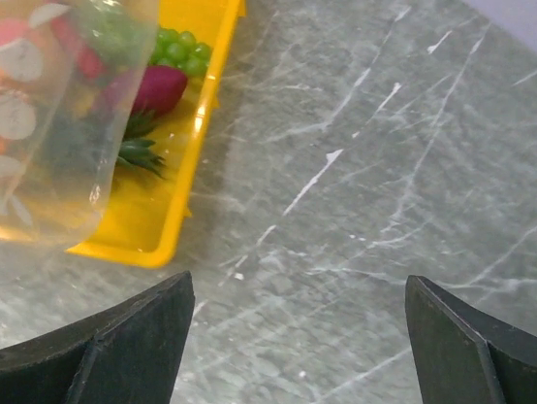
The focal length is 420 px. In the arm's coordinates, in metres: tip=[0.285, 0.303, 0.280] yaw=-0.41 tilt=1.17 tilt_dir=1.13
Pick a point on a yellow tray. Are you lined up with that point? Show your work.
Yellow tray: at (135, 237)
Spot straight below the gripper: (288, 333)
Offset right in the picture ≈ -0.153 m
Offset up in the picture ≈ 0.089 m
Picture right, in the arm's axes = (cos(yaw), sin(yaw)) = (cos(-0.41), sin(-0.41)) = (0.917, -0.399)
Picture up, in the arm's axes = (-sin(yaw), cos(yaw)) = (0.399, 0.917)
Move = offset right × picture right + offset up × picture up = -0.153 × (0.917, -0.399) + 0.089 × (0.399, 0.917) = (-0.105, 0.143) m
Goal = tip + move = (0.285, 0.303) + (-0.105, 0.143) = (0.180, 0.446) m
Length of the move = √((-0.105)² + 0.143²) = 0.177 m
Lined up (within 0.02 m)? 0.177 ≥ 0.02, so no
